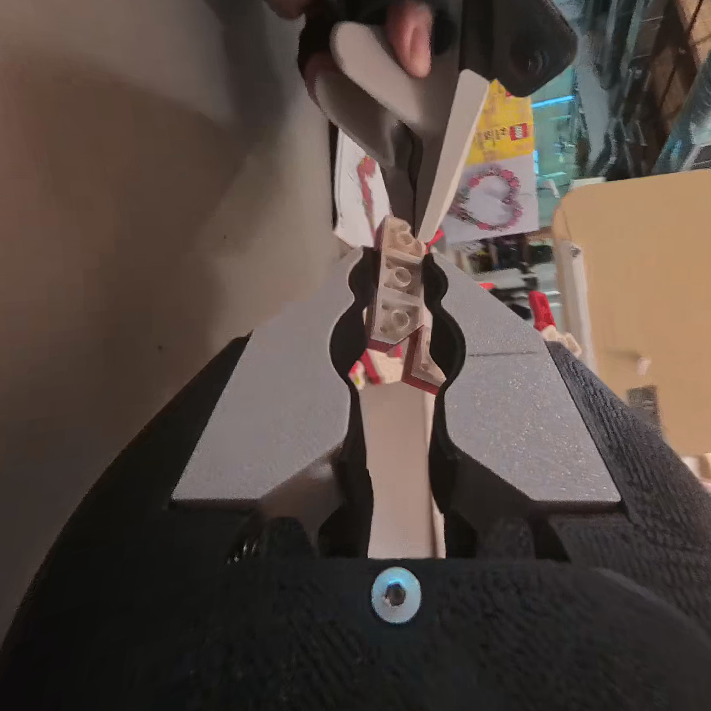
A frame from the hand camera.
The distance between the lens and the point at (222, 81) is 161 mm.
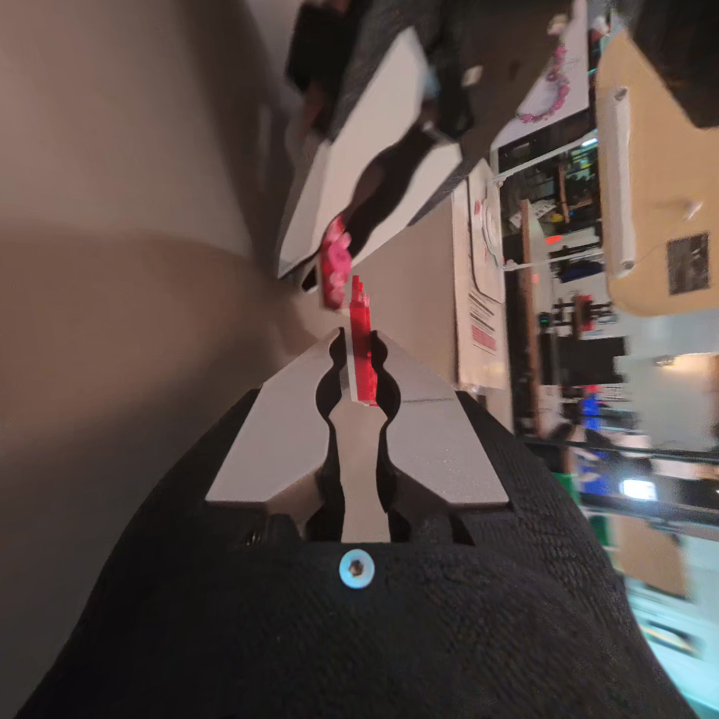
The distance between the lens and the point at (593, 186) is 3566 mm.
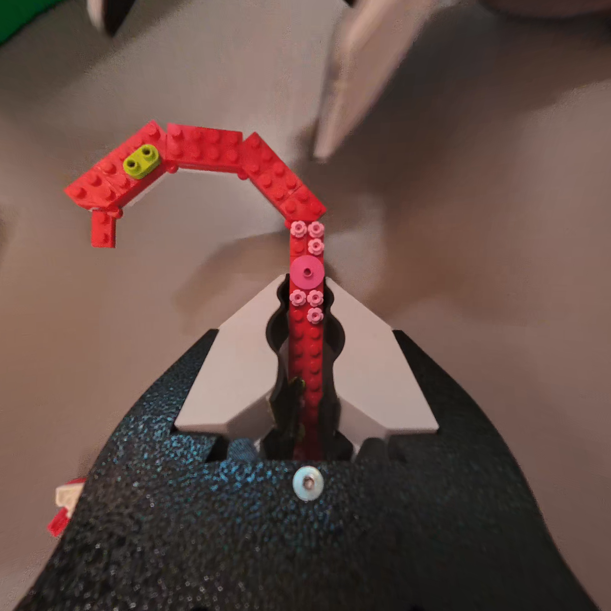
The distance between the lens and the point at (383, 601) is 37 mm.
